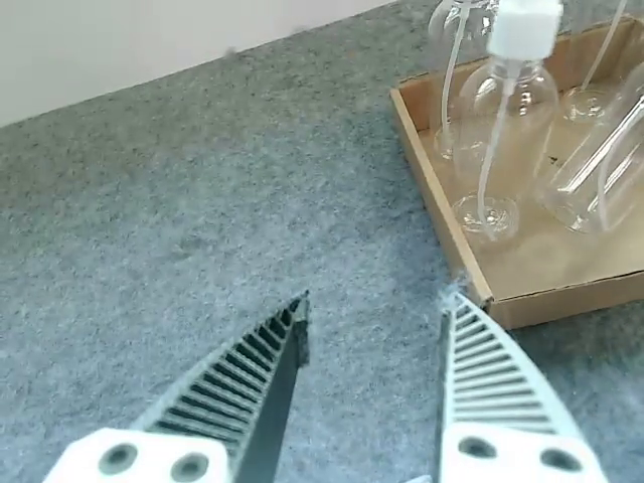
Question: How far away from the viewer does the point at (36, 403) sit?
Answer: approximately 10.1 inches

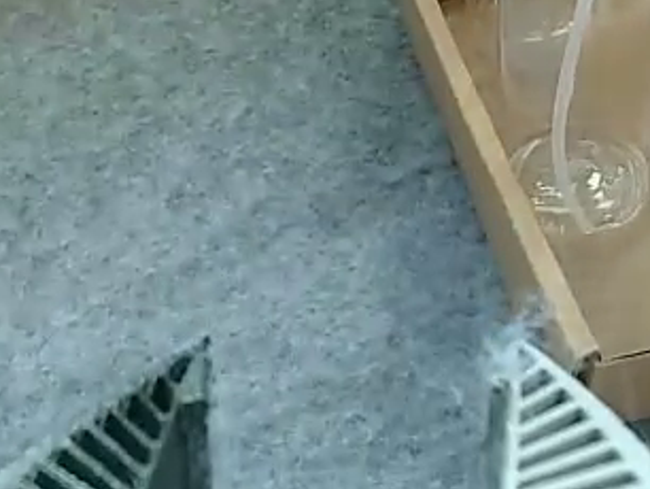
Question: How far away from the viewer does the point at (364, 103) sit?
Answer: approximately 11.6 inches

